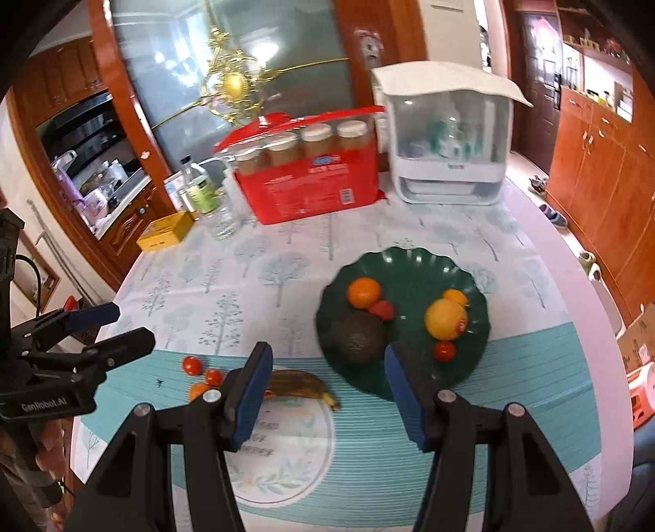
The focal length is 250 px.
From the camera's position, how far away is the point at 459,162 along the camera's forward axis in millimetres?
390

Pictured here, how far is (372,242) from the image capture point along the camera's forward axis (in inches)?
17.94

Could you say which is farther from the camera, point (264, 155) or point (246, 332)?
point (264, 155)

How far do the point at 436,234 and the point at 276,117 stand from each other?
378 mm

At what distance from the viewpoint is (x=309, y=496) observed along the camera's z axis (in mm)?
211

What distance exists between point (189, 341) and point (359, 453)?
335mm

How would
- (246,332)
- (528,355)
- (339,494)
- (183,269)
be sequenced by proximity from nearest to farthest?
(339,494)
(528,355)
(246,332)
(183,269)

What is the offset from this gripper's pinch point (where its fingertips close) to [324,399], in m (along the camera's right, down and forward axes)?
(-0.006, 0.107, 0.152)

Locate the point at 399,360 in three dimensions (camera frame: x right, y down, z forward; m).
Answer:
(0.030, 0.033, 0.099)

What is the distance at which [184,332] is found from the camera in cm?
40.4

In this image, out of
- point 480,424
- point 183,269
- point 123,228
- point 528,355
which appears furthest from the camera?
point 123,228

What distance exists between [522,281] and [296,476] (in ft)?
1.46

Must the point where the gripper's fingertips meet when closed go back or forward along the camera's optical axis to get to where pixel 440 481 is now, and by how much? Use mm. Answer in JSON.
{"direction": "back", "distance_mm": 88}

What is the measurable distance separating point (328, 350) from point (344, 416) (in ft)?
0.29

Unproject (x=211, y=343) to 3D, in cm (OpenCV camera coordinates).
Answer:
(-19.6, 10.4, 37.9)

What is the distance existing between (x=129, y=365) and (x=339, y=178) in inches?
22.94

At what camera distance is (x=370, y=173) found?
474 mm

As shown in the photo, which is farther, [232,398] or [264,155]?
[264,155]

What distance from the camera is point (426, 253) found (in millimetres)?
378

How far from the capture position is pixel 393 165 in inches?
17.89

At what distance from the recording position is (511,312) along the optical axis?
305 mm

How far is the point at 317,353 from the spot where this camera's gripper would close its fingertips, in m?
0.22

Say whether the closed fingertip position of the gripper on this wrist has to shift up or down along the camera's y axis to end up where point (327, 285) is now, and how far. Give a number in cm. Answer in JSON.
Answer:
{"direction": "up", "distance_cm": 3.0}

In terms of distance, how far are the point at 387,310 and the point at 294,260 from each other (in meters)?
0.22

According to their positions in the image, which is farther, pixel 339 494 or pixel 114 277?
pixel 114 277

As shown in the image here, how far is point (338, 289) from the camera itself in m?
0.37

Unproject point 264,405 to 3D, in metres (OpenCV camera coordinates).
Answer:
(-0.086, 0.166, 0.299)
